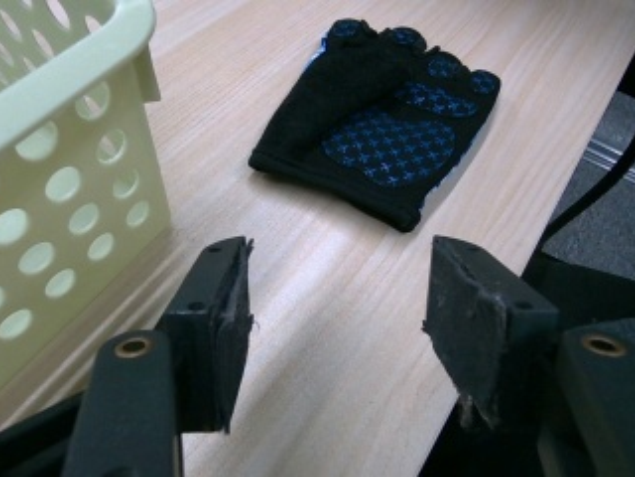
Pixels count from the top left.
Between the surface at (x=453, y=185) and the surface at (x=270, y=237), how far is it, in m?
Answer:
0.08 m
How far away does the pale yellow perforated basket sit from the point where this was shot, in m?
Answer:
0.09 m
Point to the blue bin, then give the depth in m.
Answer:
I can't tell, because I don't see any blue bin.
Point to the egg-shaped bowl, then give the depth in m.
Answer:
This photo doesn't show any egg-shaped bowl.
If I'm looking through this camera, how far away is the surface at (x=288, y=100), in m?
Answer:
0.18 m
